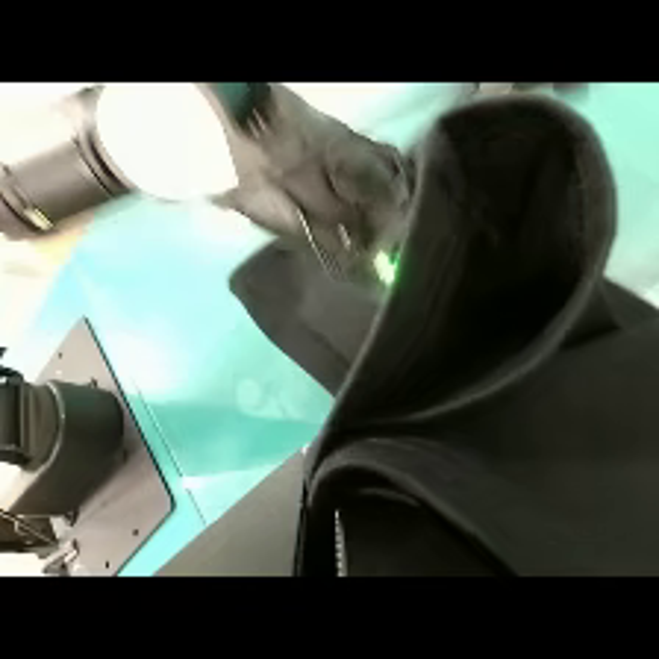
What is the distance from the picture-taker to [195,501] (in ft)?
2.029

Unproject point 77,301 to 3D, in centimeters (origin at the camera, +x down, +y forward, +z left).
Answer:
(-7.6, 79.1, 24.4)

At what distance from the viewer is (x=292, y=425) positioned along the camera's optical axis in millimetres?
554

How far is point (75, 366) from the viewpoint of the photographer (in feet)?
2.542

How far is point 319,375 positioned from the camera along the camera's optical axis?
533mm

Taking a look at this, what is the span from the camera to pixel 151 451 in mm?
669

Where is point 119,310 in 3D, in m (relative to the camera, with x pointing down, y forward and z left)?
(-0.061, 0.737, 0.183)

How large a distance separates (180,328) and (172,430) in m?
0.102

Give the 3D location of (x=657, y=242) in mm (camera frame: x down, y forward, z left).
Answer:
(-69, 381, -209)

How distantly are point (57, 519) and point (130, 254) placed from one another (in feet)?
1.004

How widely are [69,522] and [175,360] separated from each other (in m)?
0.230

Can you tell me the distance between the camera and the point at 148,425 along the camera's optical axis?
2.225 ft

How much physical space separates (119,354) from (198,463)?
175 mm

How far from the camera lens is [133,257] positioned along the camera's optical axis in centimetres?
73.3

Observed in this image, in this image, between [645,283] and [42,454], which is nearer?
[645,283]

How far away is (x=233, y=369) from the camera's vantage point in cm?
61.0

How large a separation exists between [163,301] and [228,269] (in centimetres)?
9.5

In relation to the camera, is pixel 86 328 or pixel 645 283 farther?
pixel 86 328

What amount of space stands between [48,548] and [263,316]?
1.284 ft

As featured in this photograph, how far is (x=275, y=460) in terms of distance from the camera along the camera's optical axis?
0.564 metres

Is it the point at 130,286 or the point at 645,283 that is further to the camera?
the point at 130,286
